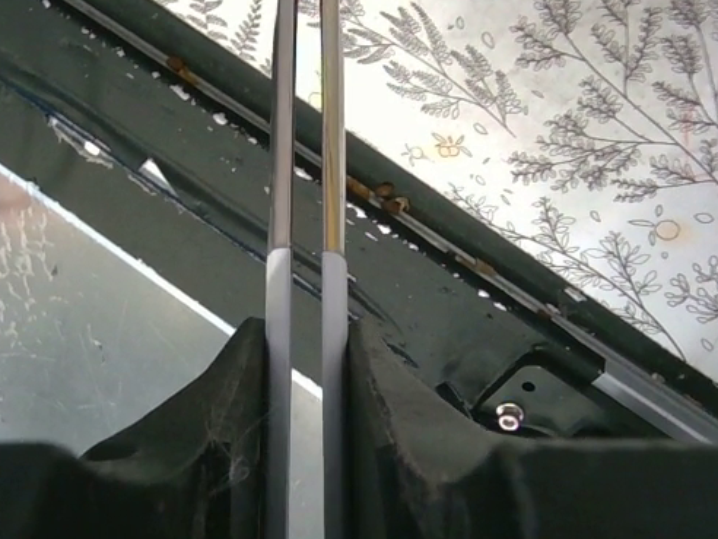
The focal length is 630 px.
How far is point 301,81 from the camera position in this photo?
289mm

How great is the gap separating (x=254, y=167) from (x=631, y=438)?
0.23m

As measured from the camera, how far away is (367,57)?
273mm

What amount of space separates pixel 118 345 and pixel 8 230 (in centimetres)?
11.1

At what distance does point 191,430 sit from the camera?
7.9 cm

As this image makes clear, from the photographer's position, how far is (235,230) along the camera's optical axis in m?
0.35

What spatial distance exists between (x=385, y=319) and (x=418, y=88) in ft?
0.41

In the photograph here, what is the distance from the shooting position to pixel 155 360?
430mm

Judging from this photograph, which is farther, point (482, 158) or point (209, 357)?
point (209, 357)

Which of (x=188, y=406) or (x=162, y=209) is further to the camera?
(x=162, y=209)

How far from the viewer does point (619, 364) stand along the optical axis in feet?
1.02

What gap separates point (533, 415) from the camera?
1.078 ft

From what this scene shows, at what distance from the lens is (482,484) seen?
35 millimetres

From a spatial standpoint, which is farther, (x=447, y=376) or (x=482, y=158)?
(x=447, y=376)

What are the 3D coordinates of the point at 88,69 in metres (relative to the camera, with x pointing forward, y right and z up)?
(0.327, -0.147, 0.108)

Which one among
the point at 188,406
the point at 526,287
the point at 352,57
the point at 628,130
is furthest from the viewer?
the point at 526,287

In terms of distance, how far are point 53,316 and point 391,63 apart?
32.1 centimetres

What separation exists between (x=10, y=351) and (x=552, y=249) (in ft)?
1.41

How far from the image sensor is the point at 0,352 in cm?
50.2

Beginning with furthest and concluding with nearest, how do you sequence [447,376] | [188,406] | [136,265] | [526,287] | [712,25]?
[136,265] > [447,376] > [526,287] > [712,25] > [188,406]

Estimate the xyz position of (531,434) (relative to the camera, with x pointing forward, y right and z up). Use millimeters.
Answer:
(333, 88, -84)

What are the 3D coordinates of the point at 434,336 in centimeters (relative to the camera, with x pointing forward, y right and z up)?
(33.5, 3.8, -3.5)
